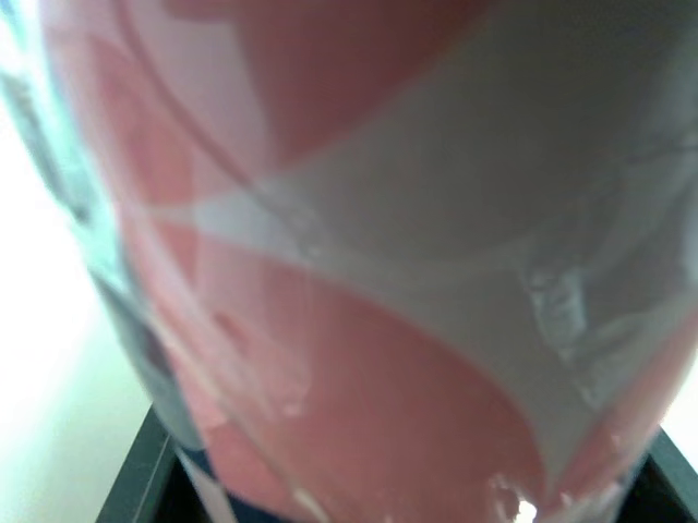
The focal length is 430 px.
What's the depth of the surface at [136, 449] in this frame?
about 6.8 centimetres
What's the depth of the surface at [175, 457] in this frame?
about 7.0 centimetres
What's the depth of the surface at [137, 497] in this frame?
about 6.0 centimetres
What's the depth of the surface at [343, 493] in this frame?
about 8.0 centimetres
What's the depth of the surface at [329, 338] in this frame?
about 10.8 centimetres
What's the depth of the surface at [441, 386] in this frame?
about 9.9 centimetres
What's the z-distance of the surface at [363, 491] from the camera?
about 8.0 centimetres
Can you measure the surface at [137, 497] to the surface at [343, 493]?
about 3.7 centimetres
